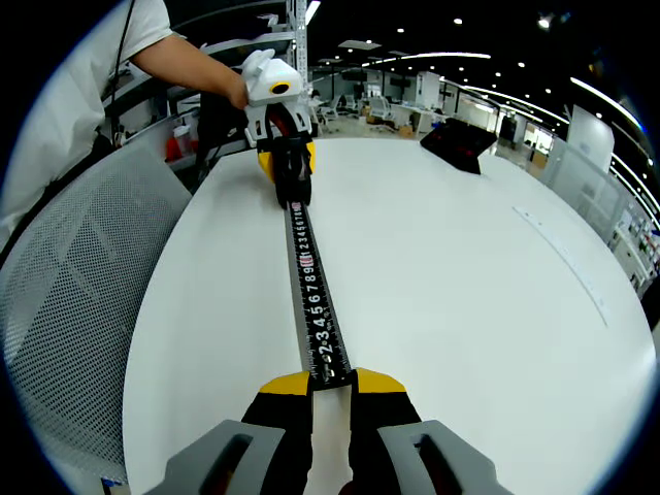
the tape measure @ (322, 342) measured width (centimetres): 2.7
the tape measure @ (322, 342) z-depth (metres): 0.126
